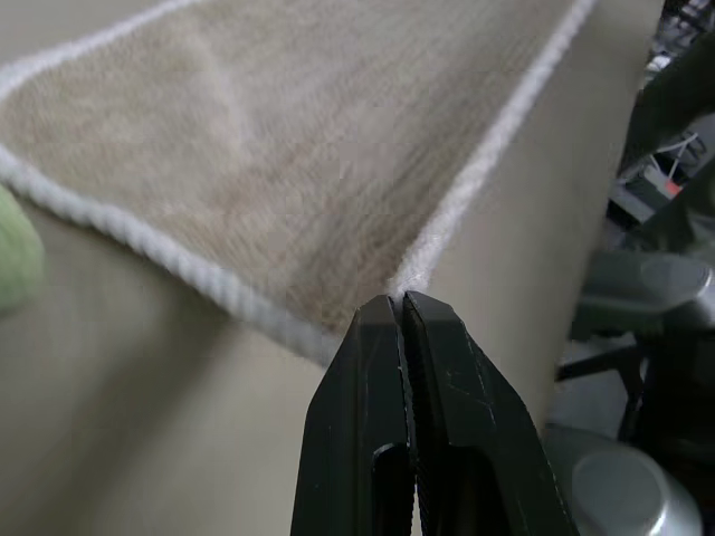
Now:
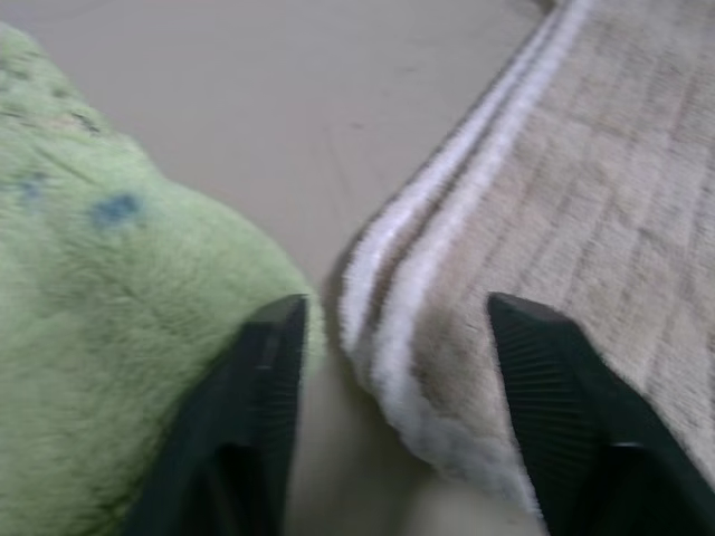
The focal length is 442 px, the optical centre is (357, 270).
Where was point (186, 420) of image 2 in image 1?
on the gripper
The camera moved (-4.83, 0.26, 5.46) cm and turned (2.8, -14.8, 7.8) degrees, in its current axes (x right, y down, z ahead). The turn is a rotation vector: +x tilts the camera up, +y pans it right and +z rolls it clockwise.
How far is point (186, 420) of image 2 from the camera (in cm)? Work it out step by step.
Match in image 1: it moves with the camera, so can't triangulate
Depth ≈ 6.3 cm
